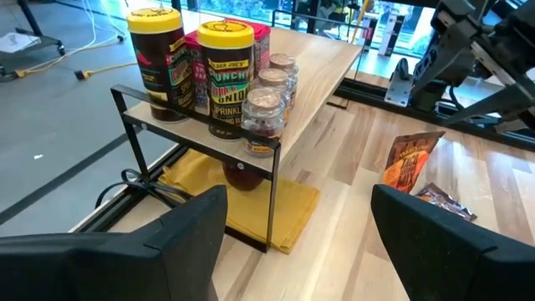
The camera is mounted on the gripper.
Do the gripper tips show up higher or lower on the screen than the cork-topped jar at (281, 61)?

lower

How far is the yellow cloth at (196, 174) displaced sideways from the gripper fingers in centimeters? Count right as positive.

-12.9

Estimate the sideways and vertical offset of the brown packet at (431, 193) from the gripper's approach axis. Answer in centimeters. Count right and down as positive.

(25.0, 15.4)

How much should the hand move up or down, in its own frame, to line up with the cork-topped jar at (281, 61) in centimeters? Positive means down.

-4.9

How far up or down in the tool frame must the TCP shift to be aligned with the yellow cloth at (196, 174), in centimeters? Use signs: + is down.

12.2

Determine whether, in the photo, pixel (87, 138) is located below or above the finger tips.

above

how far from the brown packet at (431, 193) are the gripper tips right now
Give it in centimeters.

41.3

